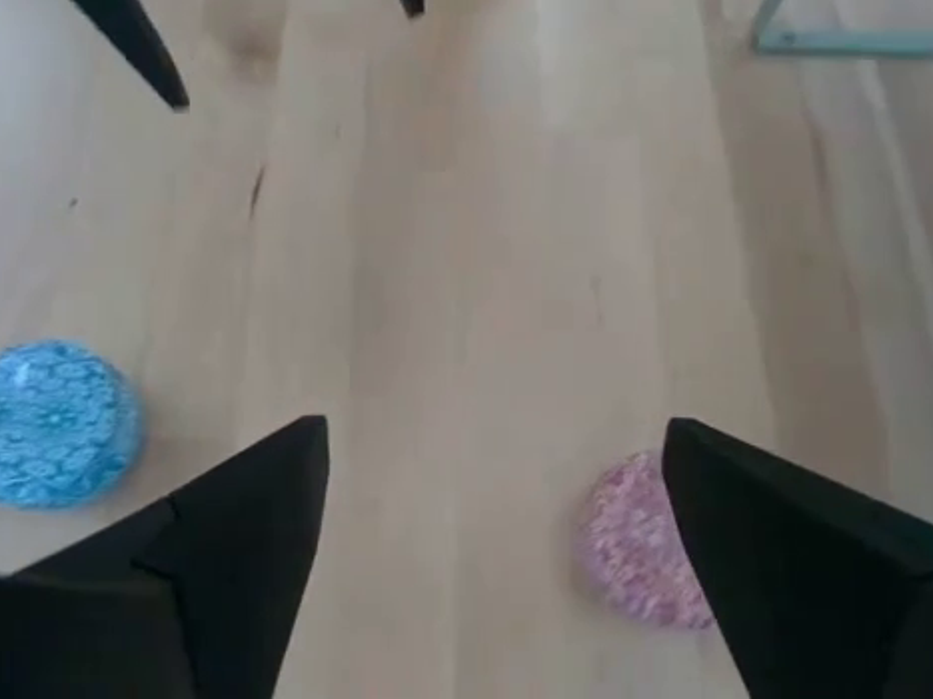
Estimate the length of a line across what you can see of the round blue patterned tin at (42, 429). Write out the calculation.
Real span ≈ 6.1 cm
Opposite edges: (42, 342), (42, 508)
Span in the image = 508 - 342 = 166 px
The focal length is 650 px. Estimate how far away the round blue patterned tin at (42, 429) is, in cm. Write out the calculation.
Depth = focal length * real span / span in the image = 650 * 6.1 / 166 = 23.9 cm
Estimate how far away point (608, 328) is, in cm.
29.5
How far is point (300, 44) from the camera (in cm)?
34.9
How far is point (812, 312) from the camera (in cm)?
30.1
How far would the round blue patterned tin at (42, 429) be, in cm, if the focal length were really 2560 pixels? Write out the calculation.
Depth = focal length * real span / span in the image = 2560 * 6.1 / 166 = 94.1 cm
